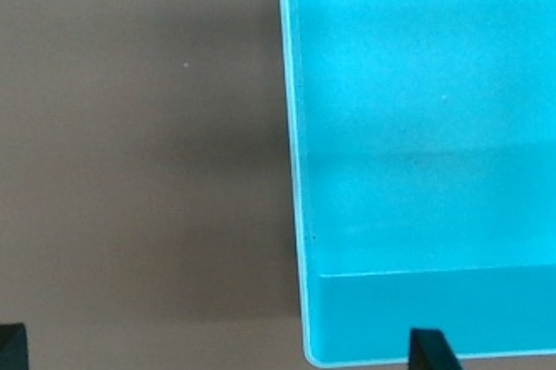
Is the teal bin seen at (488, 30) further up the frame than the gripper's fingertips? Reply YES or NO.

YES.

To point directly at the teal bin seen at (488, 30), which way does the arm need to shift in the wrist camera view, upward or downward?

Up.

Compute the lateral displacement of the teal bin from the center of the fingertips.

17.8 centimetres to the right.

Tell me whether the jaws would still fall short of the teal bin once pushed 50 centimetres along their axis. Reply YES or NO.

NO.

